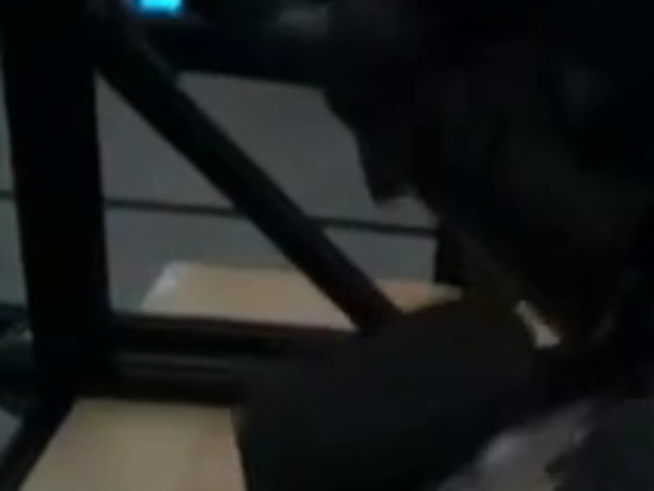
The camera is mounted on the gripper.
pixel 462,452 depth from viewpoint: 13.1 cm
pixel 136,434 distance from pixel 201,219: 205.1 cm
distance to pixel 201,219 minus distance to pixel 136,434: 203.5 cm
pixel 597,378 distance from viewpoint: 15.2 cm
